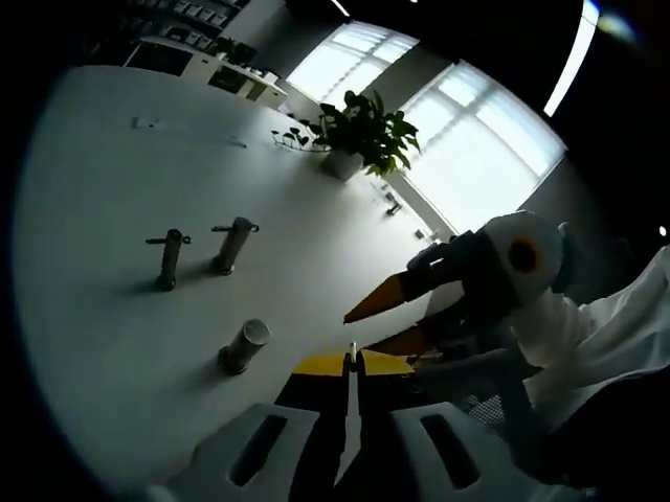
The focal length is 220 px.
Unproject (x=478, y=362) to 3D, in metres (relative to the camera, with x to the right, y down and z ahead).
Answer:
(0.178, 0.146, 0.242)

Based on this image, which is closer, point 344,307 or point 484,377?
point 484,377

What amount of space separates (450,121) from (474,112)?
1.145 feet

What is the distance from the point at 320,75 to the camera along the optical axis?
2.81m

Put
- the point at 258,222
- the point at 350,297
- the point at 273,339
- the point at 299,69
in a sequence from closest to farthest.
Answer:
1. the point at 273,339
2. the point at 258,222
3. the point at 350,297
4. the point at 299,69

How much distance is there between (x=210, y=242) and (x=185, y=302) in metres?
0.09

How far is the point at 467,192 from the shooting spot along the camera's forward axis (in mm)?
2111

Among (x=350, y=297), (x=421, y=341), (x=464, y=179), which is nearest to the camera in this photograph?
(x=421, y=341)

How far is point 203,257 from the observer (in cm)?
20.6

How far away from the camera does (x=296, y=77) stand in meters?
3.02

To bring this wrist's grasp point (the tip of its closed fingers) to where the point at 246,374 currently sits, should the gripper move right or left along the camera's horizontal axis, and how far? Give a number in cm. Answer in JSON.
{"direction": "left", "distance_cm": 9.3}

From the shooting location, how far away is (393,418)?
54mm

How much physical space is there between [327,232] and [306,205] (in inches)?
3.16

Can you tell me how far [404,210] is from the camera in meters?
1.45

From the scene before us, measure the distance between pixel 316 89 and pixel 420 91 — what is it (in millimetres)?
1759

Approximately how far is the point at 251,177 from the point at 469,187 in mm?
2351

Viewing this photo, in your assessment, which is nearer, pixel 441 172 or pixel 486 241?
pixel 486 241

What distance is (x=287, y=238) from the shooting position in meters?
0.34

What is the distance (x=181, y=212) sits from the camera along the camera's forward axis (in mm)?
214

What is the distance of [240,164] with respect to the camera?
1.260 feet

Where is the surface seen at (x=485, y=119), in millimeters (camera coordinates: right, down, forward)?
(1576, -1578, 1855)

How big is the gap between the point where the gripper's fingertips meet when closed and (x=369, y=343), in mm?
203

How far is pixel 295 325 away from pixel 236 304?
7.2 centimetres

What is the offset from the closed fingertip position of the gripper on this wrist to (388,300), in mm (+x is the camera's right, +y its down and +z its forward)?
(25, -27, 36)

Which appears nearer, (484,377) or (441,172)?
(484,377)

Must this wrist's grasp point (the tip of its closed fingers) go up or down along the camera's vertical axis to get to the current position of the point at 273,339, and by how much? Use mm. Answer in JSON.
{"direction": "down", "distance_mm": 27}

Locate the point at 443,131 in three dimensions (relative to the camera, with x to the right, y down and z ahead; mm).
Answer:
(1094, -1448, 2119)
